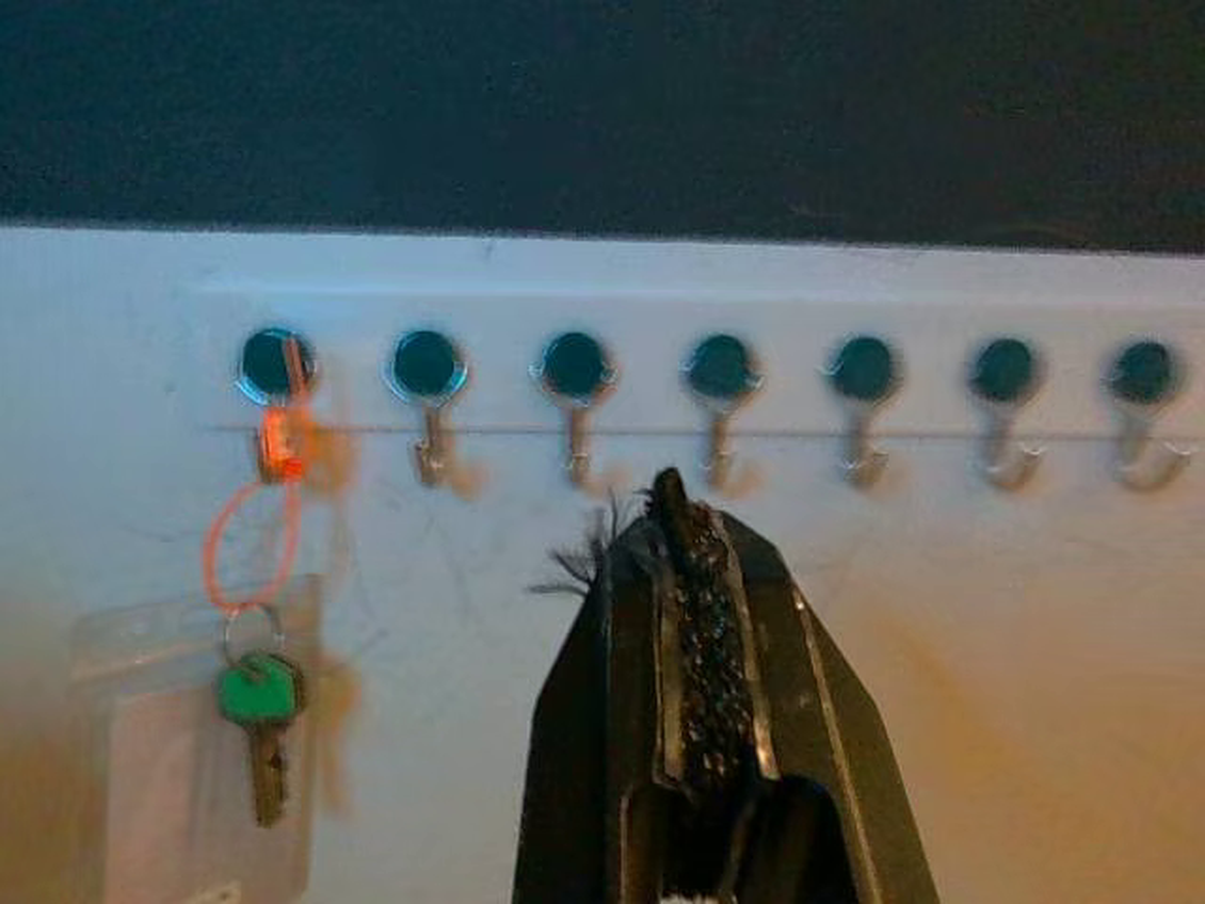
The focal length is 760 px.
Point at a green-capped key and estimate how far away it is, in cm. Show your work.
Pixel: (260, 692)
Opposite edges: (261, 652), (261, 823)
Size in pixels = 823 - 652 = 171 px
Physical size: about 4.9 cm
Depth = focal length * physical size / size in pixels = 760 * 4.9 / 171 = 21.8 cm
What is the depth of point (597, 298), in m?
0.208
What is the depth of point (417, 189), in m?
0.205
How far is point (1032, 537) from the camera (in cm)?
21.7
